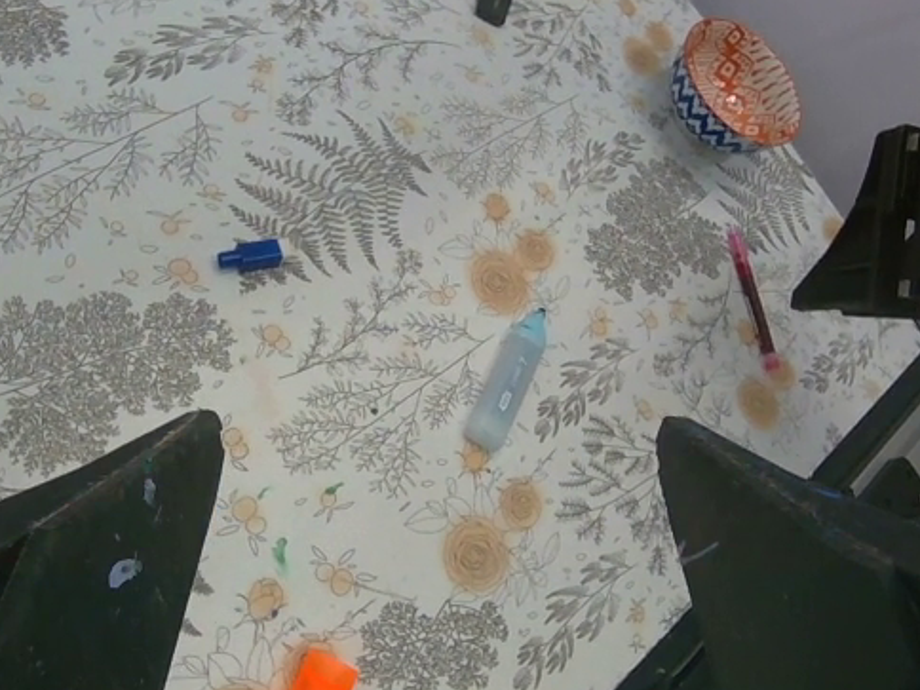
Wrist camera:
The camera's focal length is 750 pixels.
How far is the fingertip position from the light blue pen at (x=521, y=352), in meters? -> 0.307 meters away.
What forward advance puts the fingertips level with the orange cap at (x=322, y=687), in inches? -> 0.6 inches more.
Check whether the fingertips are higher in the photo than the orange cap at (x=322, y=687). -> Yes.
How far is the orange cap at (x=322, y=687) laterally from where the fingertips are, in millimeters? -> Probably 55 millimeters to the left.
